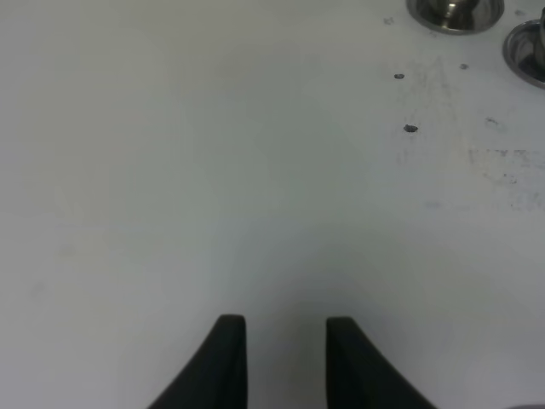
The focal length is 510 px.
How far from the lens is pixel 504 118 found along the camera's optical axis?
1.479 feet

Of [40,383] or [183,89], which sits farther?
[183,89]

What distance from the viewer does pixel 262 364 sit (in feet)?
1.10

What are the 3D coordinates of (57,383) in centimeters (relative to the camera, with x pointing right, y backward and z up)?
(-13.8, -32.8, -11.1)

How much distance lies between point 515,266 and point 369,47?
246 mm

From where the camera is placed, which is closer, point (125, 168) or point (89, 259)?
point (89, 259)

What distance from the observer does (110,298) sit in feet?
1.18

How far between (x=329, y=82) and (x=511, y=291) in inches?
9.25

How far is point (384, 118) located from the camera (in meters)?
0.45

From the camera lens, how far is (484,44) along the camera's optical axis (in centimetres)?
50.2

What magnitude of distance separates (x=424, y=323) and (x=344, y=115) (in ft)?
0.63

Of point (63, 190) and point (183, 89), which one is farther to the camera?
point (183, 89)

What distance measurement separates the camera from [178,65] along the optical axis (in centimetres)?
48.2

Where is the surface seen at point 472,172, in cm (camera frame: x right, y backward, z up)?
(15.7, -41.9, 2.8)

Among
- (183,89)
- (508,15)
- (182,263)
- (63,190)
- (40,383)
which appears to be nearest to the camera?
(40,383)

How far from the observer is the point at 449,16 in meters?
0.51

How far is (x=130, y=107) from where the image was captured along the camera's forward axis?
453 millimetres

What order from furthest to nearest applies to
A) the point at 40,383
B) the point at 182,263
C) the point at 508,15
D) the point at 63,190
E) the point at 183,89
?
the point at 508,15, the point at 183,89, the point at 63,190, the point at 182,263, the point at 40,383

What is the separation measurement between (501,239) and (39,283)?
0.33m

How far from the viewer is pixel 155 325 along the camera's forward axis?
34.8 centimetres

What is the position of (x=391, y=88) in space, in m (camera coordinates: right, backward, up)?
(0.103, -0.469, 0.108)

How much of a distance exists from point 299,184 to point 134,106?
164 millimetres

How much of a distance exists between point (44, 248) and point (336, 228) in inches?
8.45
